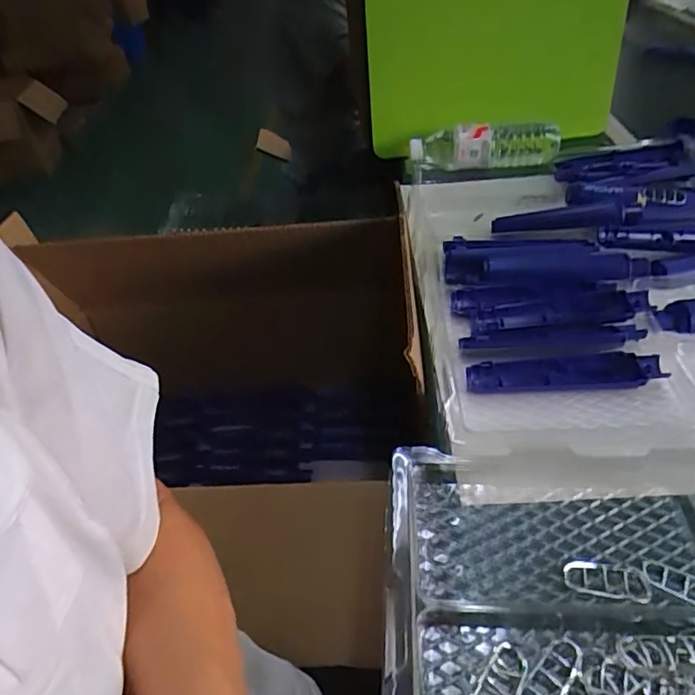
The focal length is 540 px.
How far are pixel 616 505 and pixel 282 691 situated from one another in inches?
11.35

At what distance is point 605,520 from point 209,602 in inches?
10.98

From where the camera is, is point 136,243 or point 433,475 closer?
point 433,475

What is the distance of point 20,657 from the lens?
0.742 ft

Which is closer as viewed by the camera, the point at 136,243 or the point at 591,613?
the point at 591,613

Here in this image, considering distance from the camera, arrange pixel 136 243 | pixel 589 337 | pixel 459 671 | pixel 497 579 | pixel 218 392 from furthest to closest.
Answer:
pixel 218 392
pixel 136 243
pixel 589 337
pixel 497 579
pixel 459 671

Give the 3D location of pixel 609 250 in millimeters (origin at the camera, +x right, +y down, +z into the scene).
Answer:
(297, -110, 614)

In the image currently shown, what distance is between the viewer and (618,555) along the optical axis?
37.4 cm

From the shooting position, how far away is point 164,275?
94.5 cm

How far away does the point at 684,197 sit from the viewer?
2.265ft

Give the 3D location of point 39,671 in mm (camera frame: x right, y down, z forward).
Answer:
(-134, 141, 236)

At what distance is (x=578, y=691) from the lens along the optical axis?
12.24 inches

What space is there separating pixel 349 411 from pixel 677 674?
69.0cm

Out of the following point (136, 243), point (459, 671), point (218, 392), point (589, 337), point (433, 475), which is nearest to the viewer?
point (459, 671)

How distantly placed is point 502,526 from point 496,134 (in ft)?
2.192

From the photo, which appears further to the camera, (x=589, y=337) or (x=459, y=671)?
(x=589, y=337)

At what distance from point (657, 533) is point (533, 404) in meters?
0.139

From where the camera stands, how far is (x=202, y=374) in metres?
1.040

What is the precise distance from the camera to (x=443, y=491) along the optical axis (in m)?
0.415

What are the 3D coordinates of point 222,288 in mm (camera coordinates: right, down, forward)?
(-215, -102, 931)

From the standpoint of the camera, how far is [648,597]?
0.346 metres

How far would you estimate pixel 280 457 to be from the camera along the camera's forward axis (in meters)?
0.897

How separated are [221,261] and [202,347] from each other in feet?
0.648
